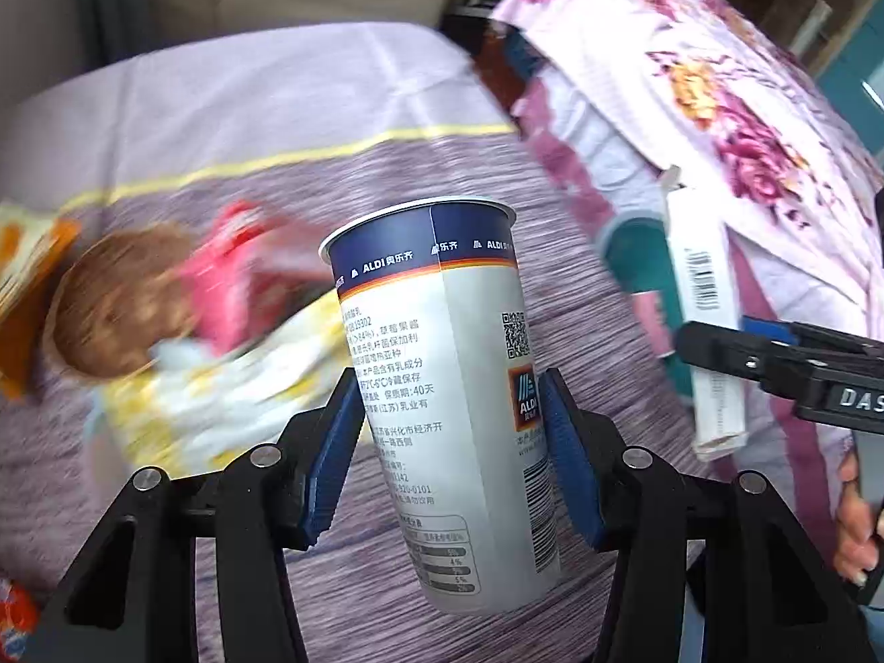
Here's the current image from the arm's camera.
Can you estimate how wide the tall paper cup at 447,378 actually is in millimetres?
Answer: ~42 mm.
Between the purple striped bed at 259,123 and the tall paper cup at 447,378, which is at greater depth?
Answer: The purple striped bed.
